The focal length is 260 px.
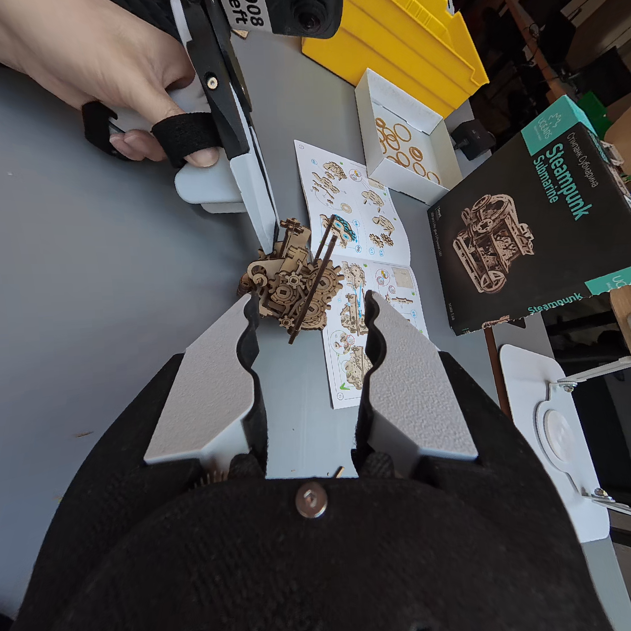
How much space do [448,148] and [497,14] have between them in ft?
11.63

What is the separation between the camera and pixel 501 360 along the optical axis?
1.152 ft

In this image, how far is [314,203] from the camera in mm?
282

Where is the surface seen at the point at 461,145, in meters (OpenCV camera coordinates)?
(0.283, -0.331, 0.514)

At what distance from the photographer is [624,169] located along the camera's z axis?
1.44 m

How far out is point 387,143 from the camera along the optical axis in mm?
409

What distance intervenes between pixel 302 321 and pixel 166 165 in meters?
0.19

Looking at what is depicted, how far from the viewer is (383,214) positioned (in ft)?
1.10

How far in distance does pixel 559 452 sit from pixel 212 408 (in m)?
0.45

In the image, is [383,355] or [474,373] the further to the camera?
[474,373]

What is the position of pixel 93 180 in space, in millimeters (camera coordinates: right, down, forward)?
(-164, -100, 195)

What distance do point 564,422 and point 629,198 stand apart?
288mm

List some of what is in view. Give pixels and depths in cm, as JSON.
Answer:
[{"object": "model", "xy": [290, 290], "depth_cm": 16.9}, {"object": "yellow bin", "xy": [403, 44], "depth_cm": 36.9}, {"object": "black product box", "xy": [525, 222], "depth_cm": 26.9}, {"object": "open instruction booklet", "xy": [358, 239], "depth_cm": 29.7}]

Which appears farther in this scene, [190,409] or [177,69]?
[177,69]

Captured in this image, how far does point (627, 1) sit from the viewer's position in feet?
12.05

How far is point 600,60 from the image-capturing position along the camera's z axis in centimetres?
221.2

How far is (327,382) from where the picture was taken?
228 mm

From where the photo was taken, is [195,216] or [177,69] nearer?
[177,69]
